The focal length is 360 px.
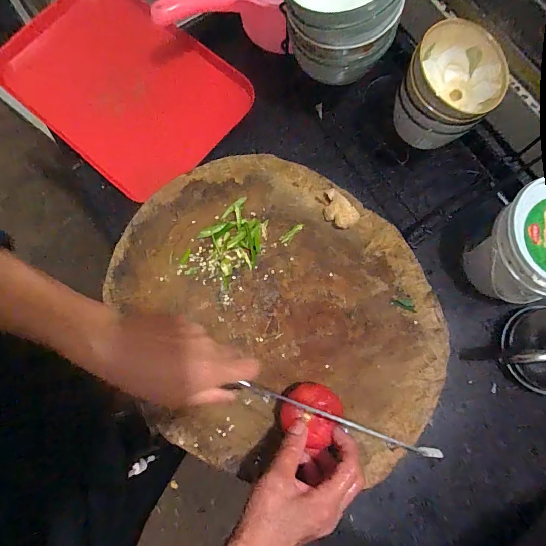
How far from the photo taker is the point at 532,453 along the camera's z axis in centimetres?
45.3

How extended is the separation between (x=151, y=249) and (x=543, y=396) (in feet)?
1.760

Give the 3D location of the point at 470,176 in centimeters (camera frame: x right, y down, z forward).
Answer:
(27.0, -13.2, 49.6)

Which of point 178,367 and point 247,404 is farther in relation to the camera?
point 247,404

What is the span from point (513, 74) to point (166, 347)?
0.531 m

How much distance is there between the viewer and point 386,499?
0.467m

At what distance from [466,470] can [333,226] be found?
35.7 cm

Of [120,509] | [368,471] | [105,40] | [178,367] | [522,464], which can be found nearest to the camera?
[178,367]

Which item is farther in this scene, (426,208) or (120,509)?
(426,208)

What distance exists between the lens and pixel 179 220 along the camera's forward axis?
1.533 ft

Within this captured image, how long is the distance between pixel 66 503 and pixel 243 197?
37.8 centimetres

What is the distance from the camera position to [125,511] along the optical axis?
0.361 m

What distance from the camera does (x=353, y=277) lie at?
1.478 feet

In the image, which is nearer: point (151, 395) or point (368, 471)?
point (151, 395)

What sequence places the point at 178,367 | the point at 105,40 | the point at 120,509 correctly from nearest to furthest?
the point at 178,367 < the point at 120,509 < the point at 105,40

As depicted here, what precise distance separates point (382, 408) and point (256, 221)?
269 millimetres

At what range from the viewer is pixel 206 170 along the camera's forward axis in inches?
18.95

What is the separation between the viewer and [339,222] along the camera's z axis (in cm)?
45.1

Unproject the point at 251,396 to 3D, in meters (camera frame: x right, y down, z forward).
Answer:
(-0.024, 0.142, 0.419)

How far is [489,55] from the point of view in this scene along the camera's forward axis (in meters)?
0.429

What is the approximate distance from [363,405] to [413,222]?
0.277m

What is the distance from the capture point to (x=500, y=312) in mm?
502

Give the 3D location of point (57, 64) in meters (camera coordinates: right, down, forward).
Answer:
(-0.369, -0.356, 0.621)
